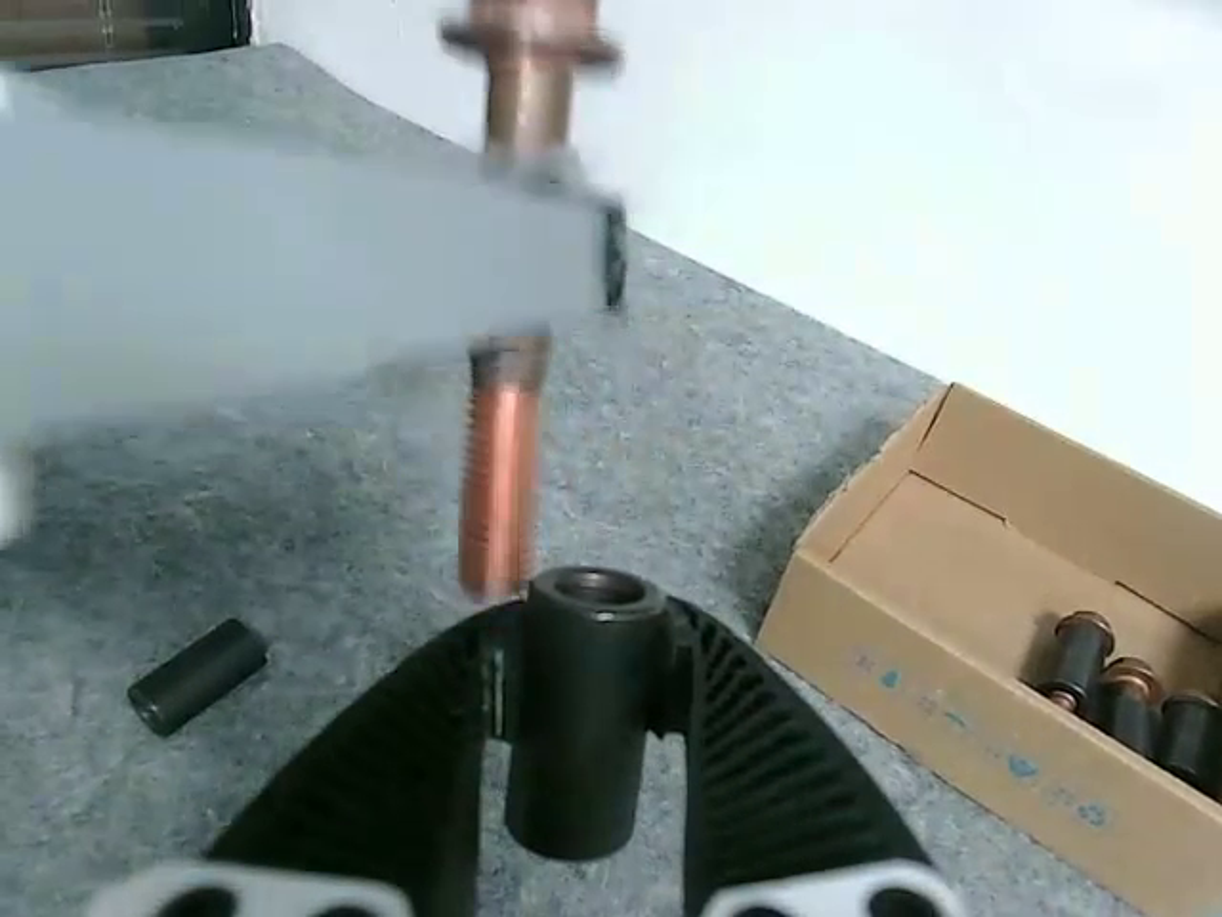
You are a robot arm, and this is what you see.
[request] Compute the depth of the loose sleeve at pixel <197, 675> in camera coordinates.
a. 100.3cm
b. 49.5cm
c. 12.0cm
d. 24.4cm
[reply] d.
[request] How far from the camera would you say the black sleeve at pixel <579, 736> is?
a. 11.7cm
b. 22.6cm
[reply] a.
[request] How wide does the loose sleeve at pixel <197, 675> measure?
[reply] 1.8cm
